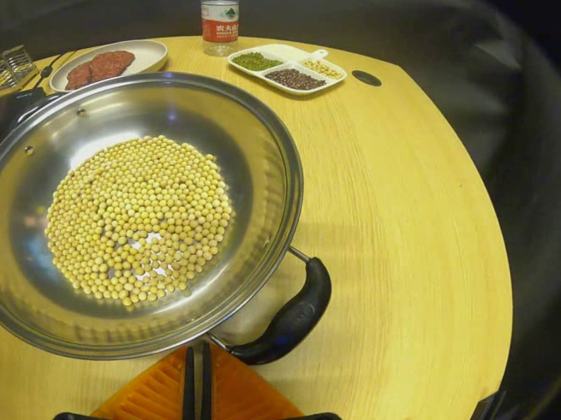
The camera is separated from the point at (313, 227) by 258 millimetres.
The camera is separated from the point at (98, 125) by 219 millimetres.
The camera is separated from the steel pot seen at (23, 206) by 166 millimetres.
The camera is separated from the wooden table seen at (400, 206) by 295 millimetres.
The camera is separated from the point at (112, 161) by 220 millimetres.
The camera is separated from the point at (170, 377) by 94 millimetres.
